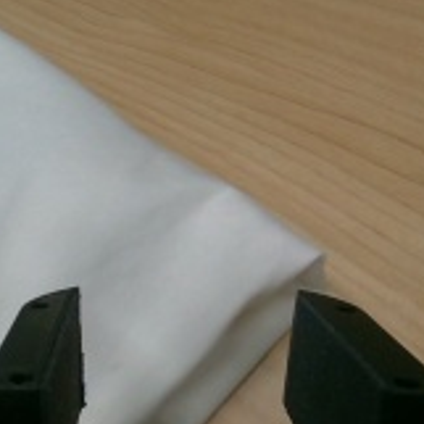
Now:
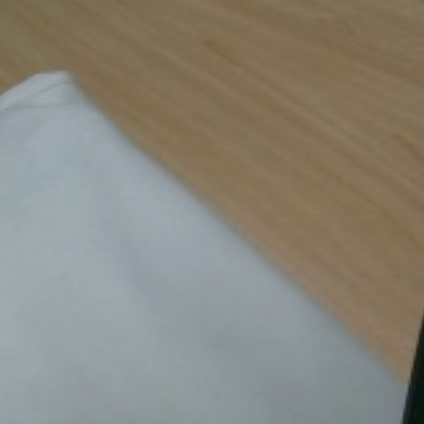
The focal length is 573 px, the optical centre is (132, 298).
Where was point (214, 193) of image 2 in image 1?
out of view
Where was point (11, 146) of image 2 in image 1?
out of view
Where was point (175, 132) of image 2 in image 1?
out of view
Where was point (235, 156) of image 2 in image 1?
out of view
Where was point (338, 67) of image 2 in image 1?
out of view
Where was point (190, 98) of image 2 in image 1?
out of view
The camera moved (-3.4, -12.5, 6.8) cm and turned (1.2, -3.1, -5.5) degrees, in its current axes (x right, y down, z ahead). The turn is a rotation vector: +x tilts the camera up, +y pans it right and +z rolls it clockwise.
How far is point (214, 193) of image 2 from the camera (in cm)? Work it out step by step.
Match in image 1: out of view, so can't triangulate
Estimated depth ≈ 23.4 cm
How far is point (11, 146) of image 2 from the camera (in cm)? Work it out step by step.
Match in image 1: out of view, so can't triangulate
Estimated depth ≈ 25.4 cm
